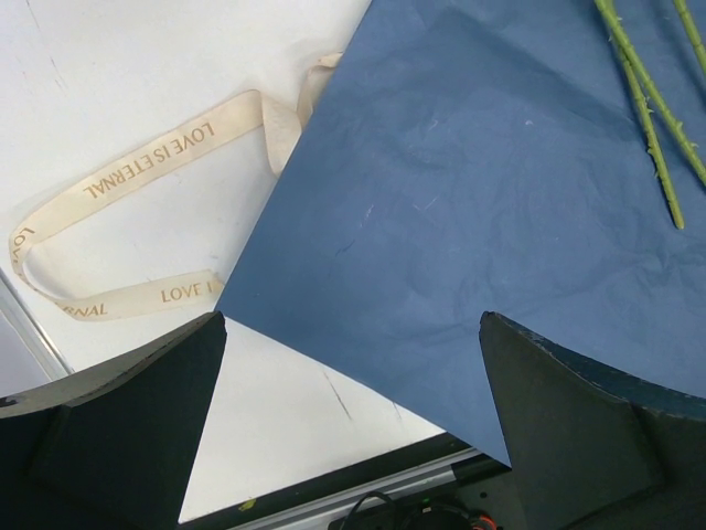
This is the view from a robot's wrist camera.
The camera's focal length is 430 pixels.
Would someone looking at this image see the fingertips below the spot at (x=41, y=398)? No.
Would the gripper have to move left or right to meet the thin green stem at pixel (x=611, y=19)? Should be right.
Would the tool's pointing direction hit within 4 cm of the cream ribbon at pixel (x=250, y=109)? No
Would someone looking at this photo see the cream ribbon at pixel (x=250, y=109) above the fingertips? Yes.
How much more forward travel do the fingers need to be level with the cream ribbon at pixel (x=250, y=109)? 20.1 cm ahead.
